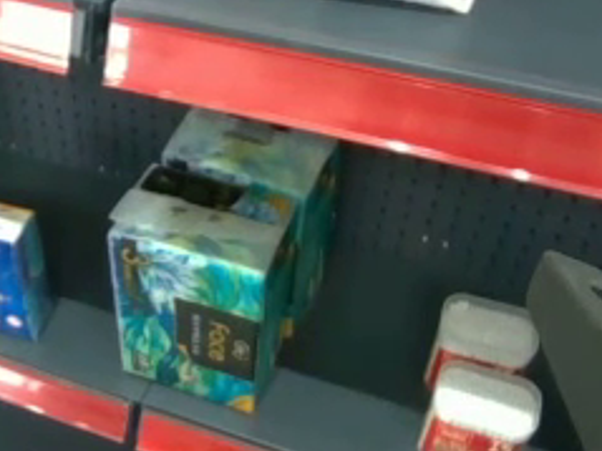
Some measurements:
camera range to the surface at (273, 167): 68.5cm
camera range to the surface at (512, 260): 83.3cm
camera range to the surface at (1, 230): 66.7cm
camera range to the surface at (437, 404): 68.5cm
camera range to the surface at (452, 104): 44.1cm
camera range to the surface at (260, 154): 69.3cm
